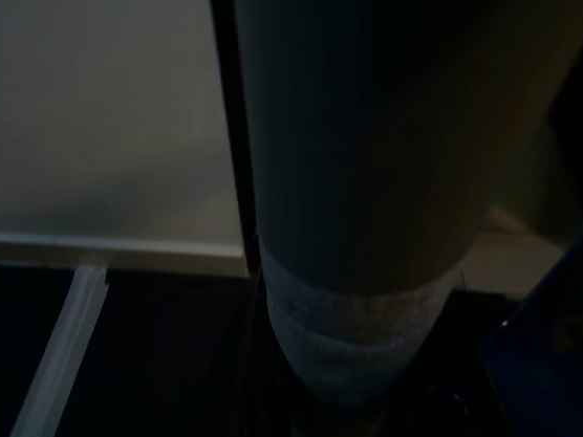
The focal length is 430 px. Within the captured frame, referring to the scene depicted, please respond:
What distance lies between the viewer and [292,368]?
2.59 inches

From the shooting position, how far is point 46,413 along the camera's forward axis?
728 millimetres

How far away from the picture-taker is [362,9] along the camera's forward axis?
0.136 ft

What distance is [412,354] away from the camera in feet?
0.211

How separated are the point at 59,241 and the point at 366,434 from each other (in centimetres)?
87.2

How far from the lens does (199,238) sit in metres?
0.801

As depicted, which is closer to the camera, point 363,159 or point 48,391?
point 363,159

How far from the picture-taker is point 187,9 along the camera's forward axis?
0.433 meters

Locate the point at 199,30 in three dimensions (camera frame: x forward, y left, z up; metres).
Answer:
(0.451, 0.096, 0.197)

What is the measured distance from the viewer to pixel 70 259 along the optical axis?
0.856 m

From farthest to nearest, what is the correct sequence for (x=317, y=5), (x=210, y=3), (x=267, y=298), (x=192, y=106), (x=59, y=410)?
(x=59, y=410), (x=192, y=106), (x=210, y=3), (x=267, y=298), (x=317, y=5)

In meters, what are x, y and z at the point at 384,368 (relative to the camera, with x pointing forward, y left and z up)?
(0.063, -0.014, -0.022)

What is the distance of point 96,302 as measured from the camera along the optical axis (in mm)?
842

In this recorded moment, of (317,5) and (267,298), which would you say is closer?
(317,5)

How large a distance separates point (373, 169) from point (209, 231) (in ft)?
2.446

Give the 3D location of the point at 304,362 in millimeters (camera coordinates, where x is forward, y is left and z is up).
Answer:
(64, -2, -21)

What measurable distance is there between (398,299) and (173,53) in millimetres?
479

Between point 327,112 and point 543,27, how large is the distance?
0.024 metres

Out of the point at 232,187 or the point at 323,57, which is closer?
the point at 323,57

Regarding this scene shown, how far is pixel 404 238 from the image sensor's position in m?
0.060

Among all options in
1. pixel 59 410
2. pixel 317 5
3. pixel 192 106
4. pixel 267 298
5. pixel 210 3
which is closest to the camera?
pixel 317 5

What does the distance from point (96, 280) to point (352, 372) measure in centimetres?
89.9

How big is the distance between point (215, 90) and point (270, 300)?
0.486 m
